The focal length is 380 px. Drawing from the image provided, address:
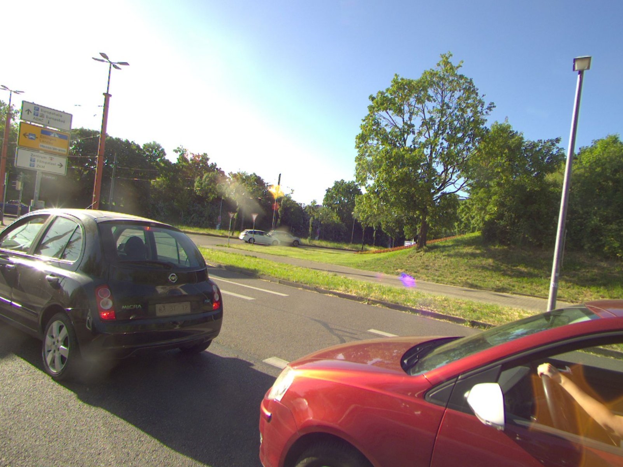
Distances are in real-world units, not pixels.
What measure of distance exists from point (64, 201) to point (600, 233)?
238 feet

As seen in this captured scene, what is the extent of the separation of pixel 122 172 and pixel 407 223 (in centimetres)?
4722

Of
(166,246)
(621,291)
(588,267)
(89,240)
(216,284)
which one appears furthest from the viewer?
(588,267)

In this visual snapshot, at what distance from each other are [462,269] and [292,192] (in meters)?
46.3

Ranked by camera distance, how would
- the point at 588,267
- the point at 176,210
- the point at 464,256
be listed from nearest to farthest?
the point at 588,267
the point at 464,256
the point at 176,210

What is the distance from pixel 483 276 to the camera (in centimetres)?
1751

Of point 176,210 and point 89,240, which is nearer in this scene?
point 89,240

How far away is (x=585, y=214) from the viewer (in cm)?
1835

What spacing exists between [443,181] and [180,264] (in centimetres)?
2216

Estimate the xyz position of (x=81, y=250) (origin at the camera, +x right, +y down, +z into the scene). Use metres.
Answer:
(-2.60, 0.18, 4.44)

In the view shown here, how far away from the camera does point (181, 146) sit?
7685 cm

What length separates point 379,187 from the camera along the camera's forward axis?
812 inches

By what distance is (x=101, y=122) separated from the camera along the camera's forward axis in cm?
3005

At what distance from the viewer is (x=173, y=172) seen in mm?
78135

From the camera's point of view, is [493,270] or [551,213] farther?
[551,213]

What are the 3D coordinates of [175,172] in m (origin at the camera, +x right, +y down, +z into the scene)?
(-27.09, -11.59, 78.29)

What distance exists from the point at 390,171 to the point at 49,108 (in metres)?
18.4

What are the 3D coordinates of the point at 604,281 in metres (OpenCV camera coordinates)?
(11.88, 1.87, 15.13)

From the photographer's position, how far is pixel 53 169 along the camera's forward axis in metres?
21.1

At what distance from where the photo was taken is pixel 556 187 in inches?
815

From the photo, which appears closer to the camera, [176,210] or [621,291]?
[621,291]

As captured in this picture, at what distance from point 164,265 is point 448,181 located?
22.3m

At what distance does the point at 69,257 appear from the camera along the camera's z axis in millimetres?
4238
